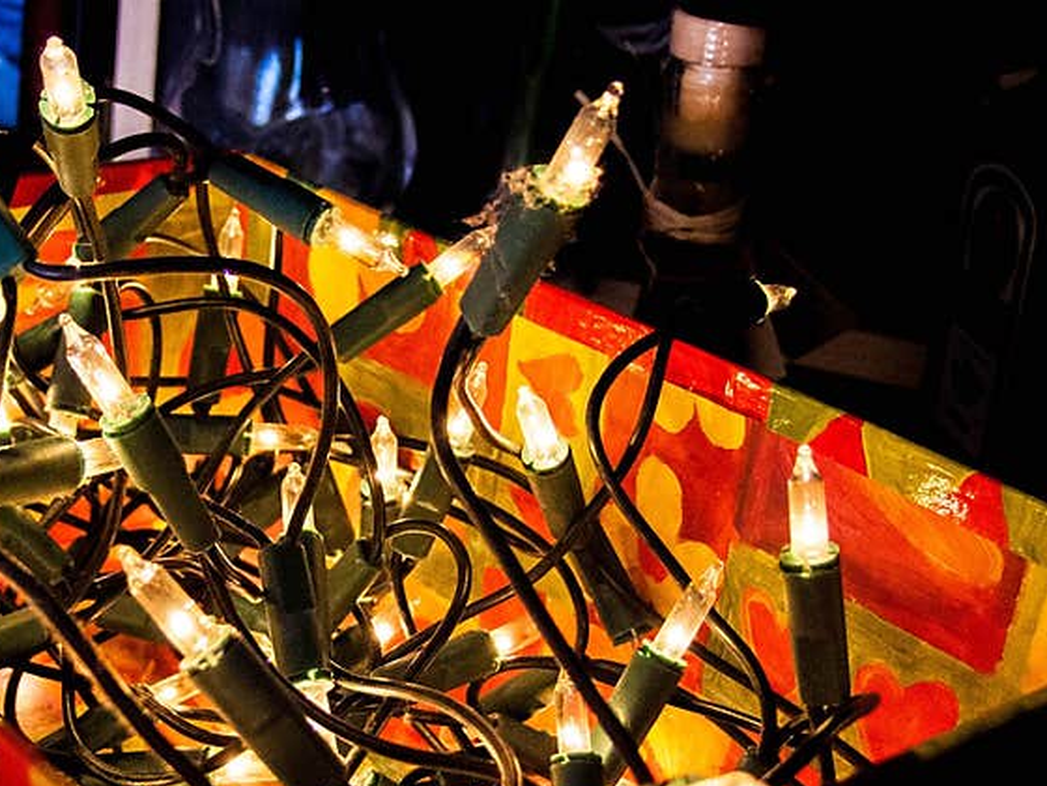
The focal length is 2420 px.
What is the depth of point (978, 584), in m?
0.452
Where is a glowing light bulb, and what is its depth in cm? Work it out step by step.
Position in the image: (582, 152)
Edge pixels: (556, 203), (617, 81)
Size in the image = sqrt((617 - 556)^2 + (203 - 81)^2) = 136 px
Physical size ≈ 2.4 cm
Distance from the camera = focal length * physical size / size in the image = 2420 * 2.4 / 136 = 42.7 cm
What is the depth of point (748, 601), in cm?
51.0
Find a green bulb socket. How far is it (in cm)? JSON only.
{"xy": [268, 719], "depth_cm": 37.9}
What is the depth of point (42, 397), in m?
0.526
